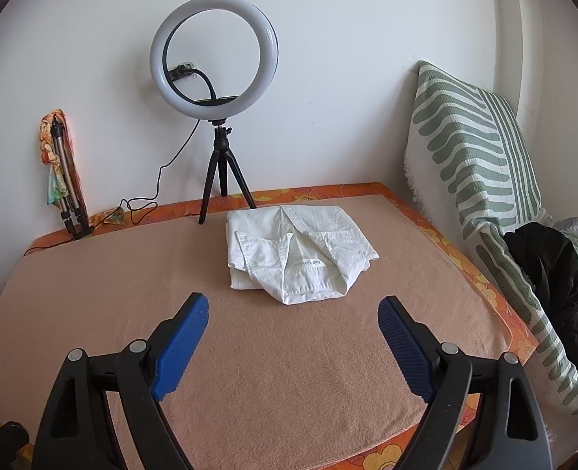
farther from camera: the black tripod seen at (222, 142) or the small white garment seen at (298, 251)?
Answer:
The black tripod.
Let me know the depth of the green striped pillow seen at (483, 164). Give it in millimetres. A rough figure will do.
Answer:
489 millimeters.
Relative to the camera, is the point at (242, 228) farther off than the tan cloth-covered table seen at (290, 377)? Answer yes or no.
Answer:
Yes.
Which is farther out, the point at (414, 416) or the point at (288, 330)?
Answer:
The point at (288, 330).
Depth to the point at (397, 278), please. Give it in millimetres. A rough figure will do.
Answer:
401 millimeters.
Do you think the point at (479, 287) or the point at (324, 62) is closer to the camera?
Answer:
The point at (479, 287).
